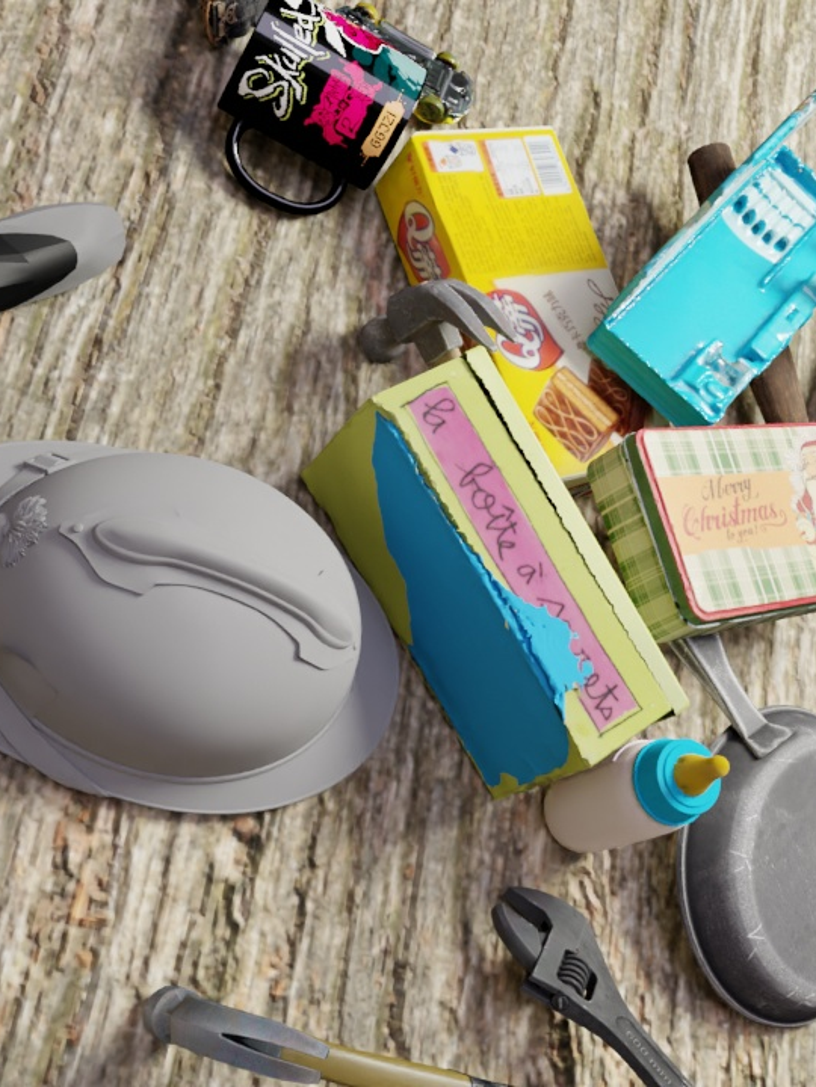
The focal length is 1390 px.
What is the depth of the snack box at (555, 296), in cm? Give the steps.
Opposite edges: (440, 129), (578, 483)
True size across the line of sight ≈ 23.5 cm
Apparent size = √((578 − 440)² + (483 − 129)²) = 380 px
Depth = focal length × true size ÷ apparent size = 1390 × 23.5 ÷ 380 = 86.0 cm
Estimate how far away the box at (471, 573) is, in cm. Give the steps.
Opposite edges: (379, 392), (600, 762)
True size across the line of sight ≈ 23.3 cm
Apparent size = √((600 − 379)² + (762 − 392)²) = 431 px
Depth = focal length × true size ÷ apparent size = 1390 × 23.3 ÷ 431 = 75.1 cm
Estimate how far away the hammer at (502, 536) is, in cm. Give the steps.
Opposite edges: (390, 297), (637, 707)
True size across the line of sight ≈ 27.2 cm
Apparent size = √((637 − 390)² + (707 − 297)²) = 479 px
Depth = focal length × true size ÷ apparent size = 1390 × 27.2 ÷ 479 = 78.9 cm
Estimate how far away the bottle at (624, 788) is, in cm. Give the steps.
Opposite edges: (556, 842), (725, 757)
True size across the line of sight ≈ 10.0 cm
Apparent size = √((725 − 556)² + (842 − 757)²) = 189 px
Depth = focal length × true size ÷ apparent size = 1390 × 10.0 ÷ 189 = 73.5 cm
